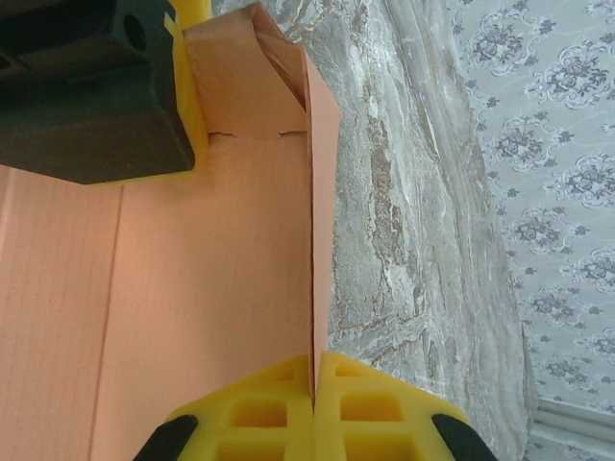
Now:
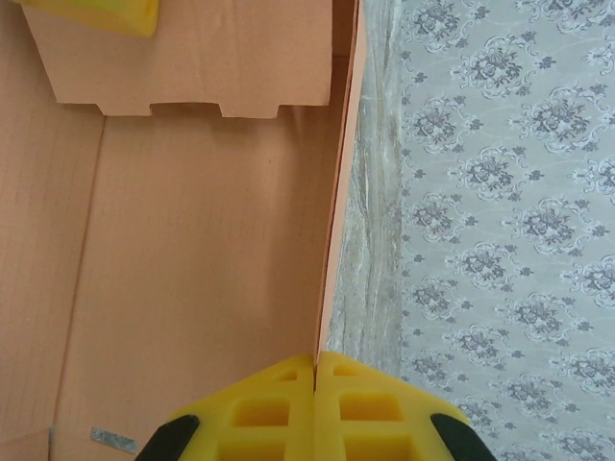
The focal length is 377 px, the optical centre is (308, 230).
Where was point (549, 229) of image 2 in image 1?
out of view
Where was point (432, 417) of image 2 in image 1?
on the gripper
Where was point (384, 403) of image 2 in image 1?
on the gripper
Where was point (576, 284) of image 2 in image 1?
out of view
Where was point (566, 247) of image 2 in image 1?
out of view
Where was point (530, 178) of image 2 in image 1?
out of view
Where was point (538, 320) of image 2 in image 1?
out of view
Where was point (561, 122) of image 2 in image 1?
out of view
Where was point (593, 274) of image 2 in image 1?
out of view
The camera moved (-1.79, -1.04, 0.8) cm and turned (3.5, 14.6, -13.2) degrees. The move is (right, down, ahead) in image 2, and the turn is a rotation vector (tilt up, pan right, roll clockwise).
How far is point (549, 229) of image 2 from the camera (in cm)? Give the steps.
Same point in image 1: out of view, so can't triangulate
Depth by eye: about 42.5 cm
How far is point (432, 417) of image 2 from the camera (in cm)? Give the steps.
Same point in image 1: it moves with the camera, so can't triangulate
Depth by eye: about 6.2 cm
